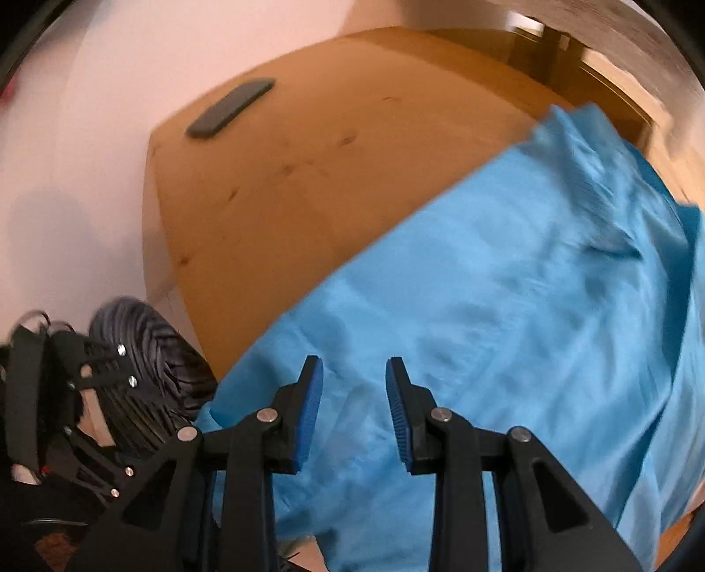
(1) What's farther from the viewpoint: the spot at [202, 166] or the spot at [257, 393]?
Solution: the spot at [202, 166]
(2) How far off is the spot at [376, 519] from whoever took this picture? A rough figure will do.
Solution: 13 cm
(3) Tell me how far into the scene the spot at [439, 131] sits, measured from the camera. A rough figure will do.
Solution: 24 cm
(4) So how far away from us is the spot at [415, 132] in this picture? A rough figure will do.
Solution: 24 cm
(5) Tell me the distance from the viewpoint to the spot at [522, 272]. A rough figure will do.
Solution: 17 cm
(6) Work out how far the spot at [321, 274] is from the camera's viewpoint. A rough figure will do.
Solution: 20 cm
